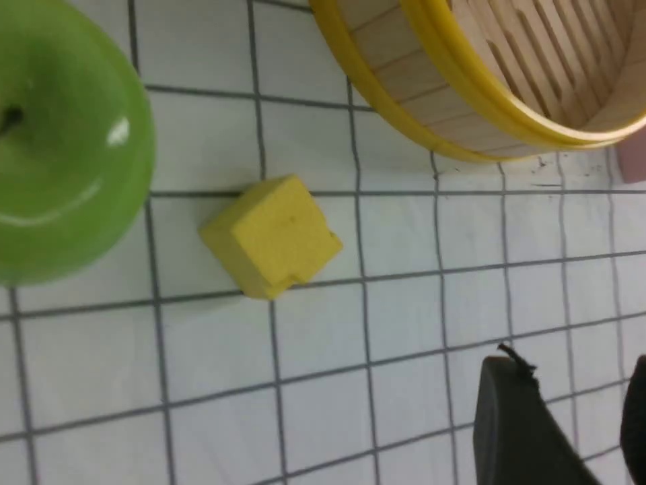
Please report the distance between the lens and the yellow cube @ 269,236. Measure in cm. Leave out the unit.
21.9

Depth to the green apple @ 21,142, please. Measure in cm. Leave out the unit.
15.0

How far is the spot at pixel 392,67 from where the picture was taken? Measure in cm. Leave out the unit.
25.8

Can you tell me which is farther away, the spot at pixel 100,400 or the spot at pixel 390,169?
spot at pixel 390,169

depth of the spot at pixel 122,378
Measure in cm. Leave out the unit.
22.8

